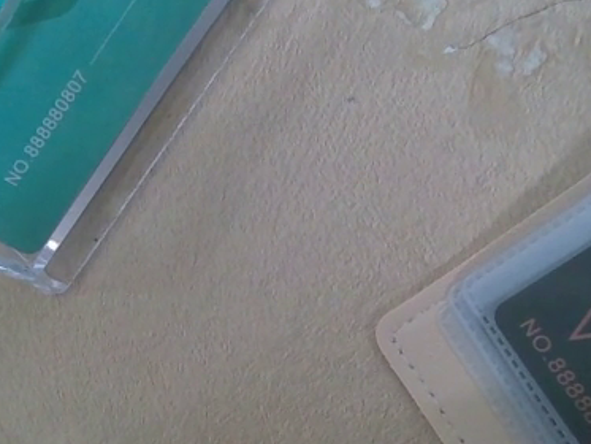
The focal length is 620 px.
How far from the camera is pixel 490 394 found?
0.107 meters

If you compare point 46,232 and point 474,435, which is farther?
point 46,232

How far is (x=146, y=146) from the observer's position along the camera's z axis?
0.447ft

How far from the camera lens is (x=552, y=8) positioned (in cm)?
11.5

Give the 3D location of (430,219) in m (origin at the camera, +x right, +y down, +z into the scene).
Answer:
(0.025, 0.000, 0.116)

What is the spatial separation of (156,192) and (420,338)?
0.210ft

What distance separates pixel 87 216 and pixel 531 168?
0.093m

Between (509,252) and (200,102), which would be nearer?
(509,252)

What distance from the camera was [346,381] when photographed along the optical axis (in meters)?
0.116

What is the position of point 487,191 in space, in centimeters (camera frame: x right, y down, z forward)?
(3.5, -0.6, 11.4)

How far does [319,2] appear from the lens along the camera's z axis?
0.129 metres

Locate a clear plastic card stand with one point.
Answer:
[56, 270]

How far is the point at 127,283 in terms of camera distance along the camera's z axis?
0.134 metres

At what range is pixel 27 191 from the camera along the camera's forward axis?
126mm

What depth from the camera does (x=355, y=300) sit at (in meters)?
0.118

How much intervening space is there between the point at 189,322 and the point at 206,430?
0.022 meters

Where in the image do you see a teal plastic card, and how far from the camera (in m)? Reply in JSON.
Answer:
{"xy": [87, 29], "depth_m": 0.119}

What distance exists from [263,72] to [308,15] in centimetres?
1.5

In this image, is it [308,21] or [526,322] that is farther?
[308,21]
